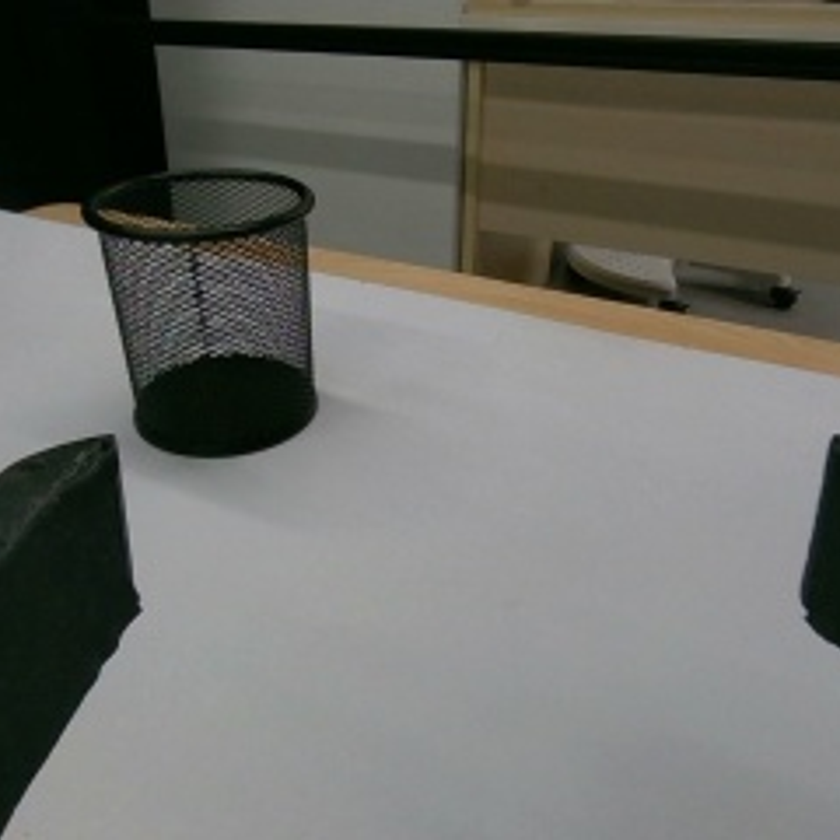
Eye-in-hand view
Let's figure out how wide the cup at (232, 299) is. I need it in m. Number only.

0.076

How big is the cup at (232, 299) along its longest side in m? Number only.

0.125

